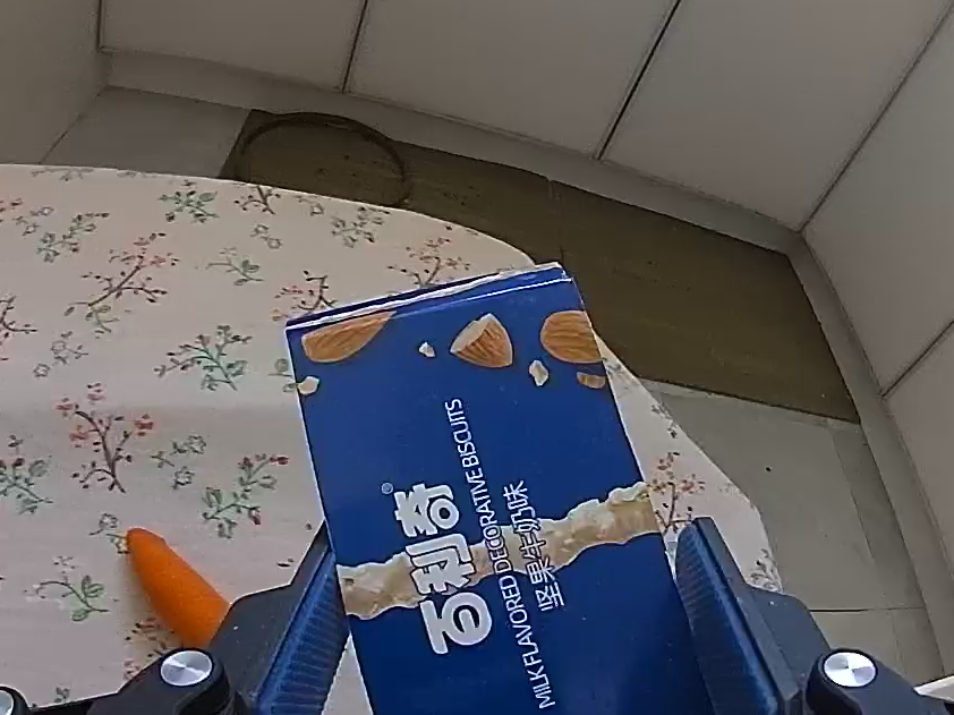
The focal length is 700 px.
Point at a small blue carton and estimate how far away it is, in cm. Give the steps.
Location: (508, 586)
Edge pixels: (342, 589), (651, 500)
Apparent size = sqrt((651 - 342)**2 + (589 - 500)**2) = 322 px
Actual size ~ 5.3 cm
Distance = focal length * actual size / apparent size = 700 * 5.3 / 322 = 11.5 cm
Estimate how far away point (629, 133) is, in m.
1.020
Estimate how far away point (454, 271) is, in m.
0.479
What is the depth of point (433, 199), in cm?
98.0
